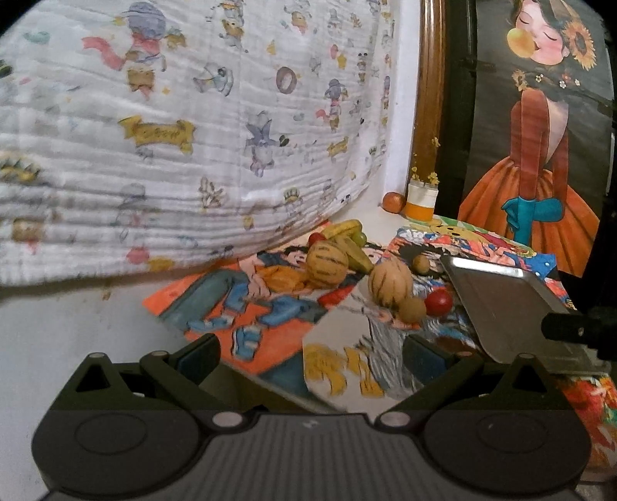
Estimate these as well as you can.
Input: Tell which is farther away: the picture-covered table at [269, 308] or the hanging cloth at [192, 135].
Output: the picture-covered table
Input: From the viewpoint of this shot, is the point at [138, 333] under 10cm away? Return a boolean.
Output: false
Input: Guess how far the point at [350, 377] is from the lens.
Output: 19.0cm
